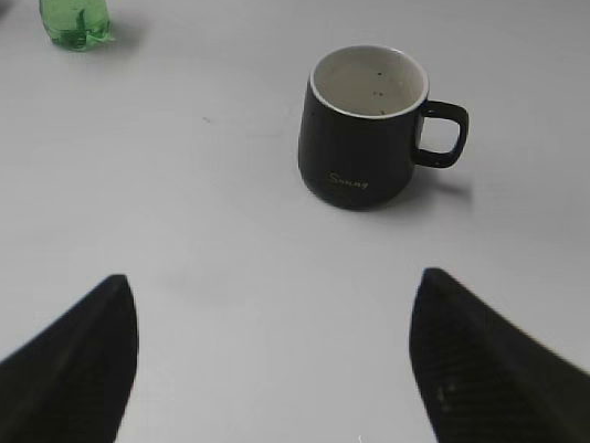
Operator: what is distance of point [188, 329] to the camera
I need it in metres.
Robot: around 0.345 metres
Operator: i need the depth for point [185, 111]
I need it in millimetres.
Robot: around 463 millimetres
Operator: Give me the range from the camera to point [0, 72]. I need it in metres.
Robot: around 0.484 metres
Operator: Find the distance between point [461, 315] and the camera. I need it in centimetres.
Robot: around 9.9 centimetres
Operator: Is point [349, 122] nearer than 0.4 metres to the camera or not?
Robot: yes
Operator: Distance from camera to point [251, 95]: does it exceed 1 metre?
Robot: no
